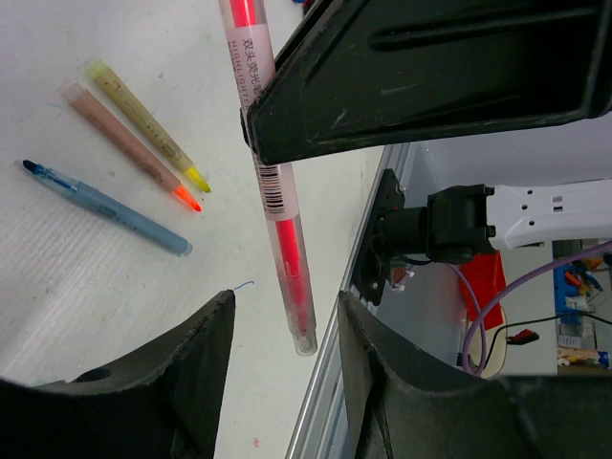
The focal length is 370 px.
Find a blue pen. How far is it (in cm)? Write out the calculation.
Position in the image: (71, 188)
Opposite edges: (23, 162), (189, 252)
Size in pixels = √((189 - 23)² + (252 - 162)²) = 189 px
Actual size ≈ 10.6 cm
Distance from the camera = focal length × actual size / size in pixels = 370 × 10.6 / 189 = 20.8 cm
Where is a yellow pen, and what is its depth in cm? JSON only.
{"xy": [100, 72], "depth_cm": 21.5}
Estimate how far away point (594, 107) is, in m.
0.089
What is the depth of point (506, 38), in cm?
8.8
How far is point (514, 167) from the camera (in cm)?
70.6
